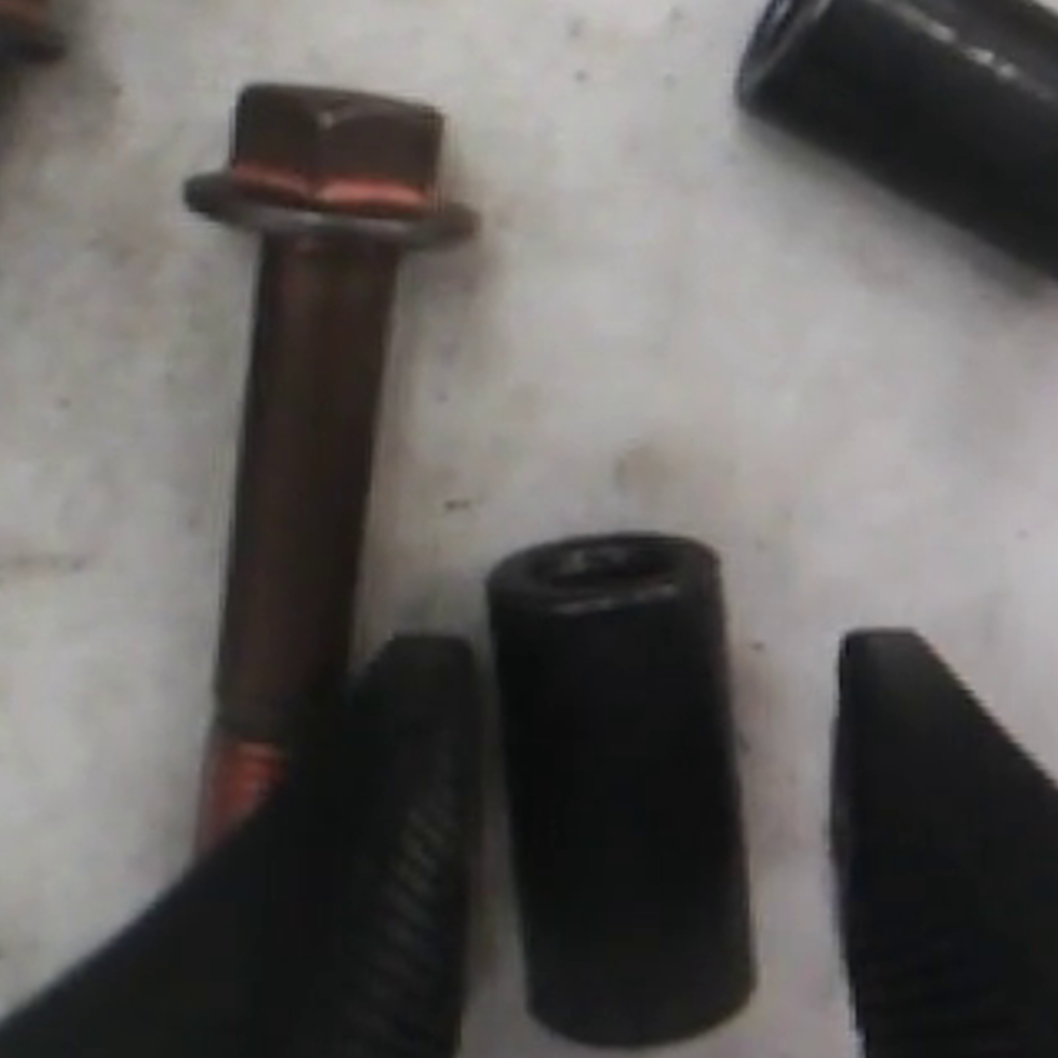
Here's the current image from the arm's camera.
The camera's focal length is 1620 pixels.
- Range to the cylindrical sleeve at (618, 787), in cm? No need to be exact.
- 11 cm or so.
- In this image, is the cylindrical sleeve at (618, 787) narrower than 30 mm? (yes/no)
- yes
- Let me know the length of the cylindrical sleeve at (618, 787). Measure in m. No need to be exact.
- It measures roughly 0.04 m.
